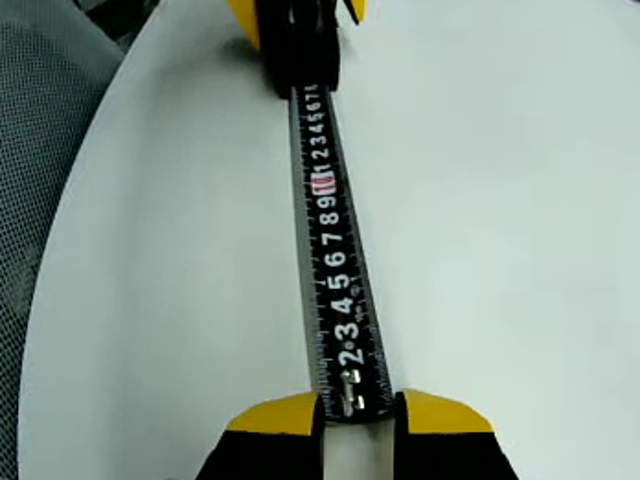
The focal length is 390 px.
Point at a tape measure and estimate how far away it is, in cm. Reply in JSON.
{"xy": [352, 385], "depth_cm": 11.9}
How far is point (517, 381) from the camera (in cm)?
12.4
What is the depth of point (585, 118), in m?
0.202
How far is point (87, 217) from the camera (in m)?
0.188
